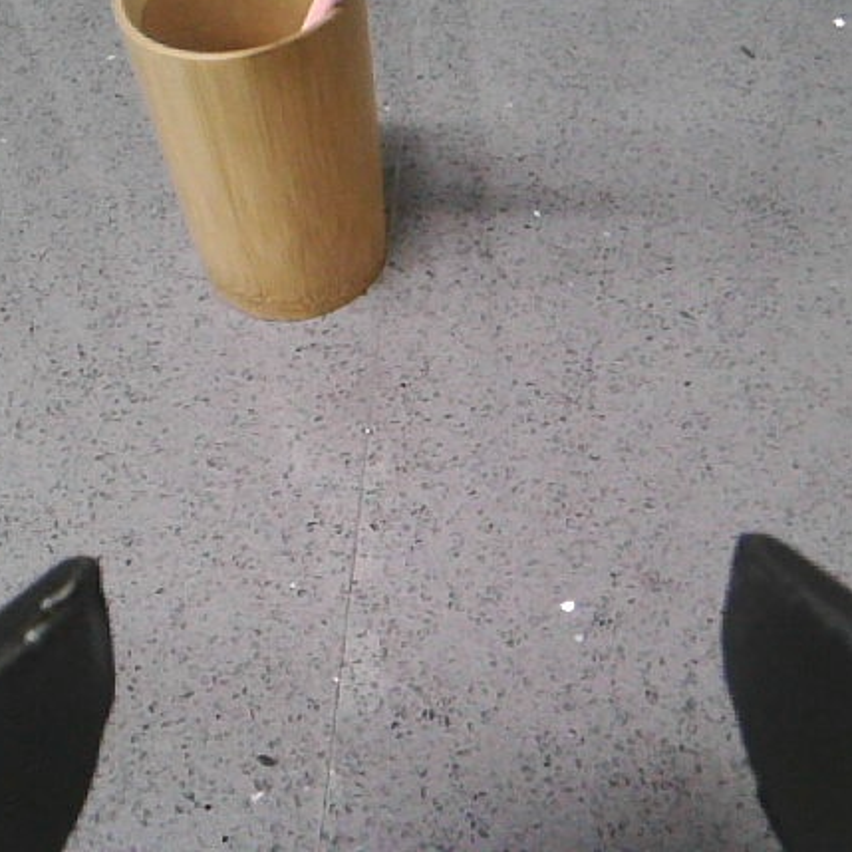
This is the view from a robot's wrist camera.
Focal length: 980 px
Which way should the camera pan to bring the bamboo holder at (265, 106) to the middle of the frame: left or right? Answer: left
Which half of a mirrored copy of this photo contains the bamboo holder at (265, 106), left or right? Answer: right
